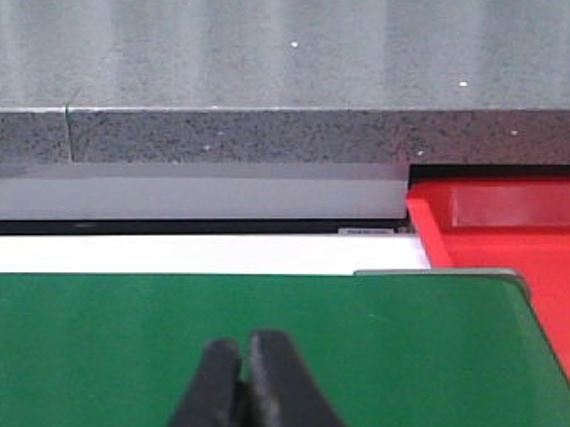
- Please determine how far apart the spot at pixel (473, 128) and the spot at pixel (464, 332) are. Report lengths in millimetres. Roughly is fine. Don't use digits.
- two hundred eight millimetres
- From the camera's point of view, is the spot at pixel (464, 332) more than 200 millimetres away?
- yes
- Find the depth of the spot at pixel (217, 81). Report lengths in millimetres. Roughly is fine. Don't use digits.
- five hundred seventy-two millimetres
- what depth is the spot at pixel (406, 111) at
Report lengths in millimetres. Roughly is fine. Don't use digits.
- five hundred seventeen millimetres
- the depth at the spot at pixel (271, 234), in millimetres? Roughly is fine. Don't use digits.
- five hundred seventy-three millimetres
